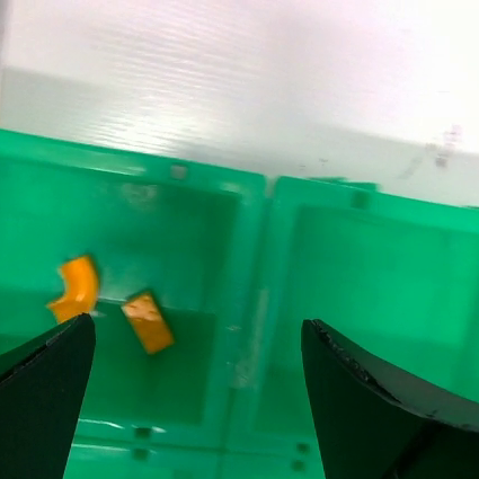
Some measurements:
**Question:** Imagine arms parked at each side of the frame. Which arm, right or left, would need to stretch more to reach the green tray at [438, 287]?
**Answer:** left

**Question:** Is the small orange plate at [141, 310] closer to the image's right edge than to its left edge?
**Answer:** no

